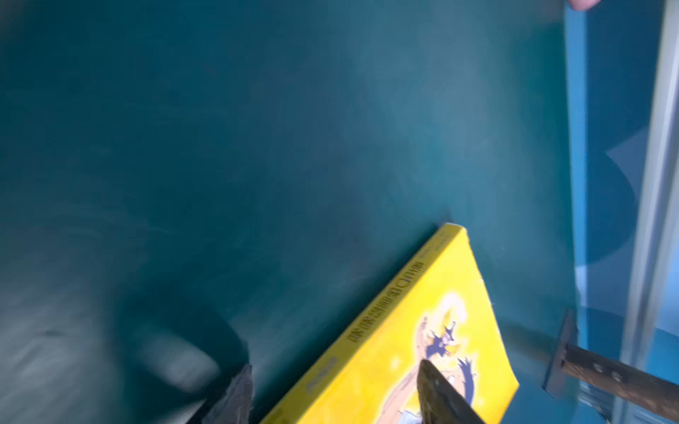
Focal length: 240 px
[request] Tell me the gap between the fingertips and the yellow book at pixel (422, 330).
[reply] approx. 62 mm
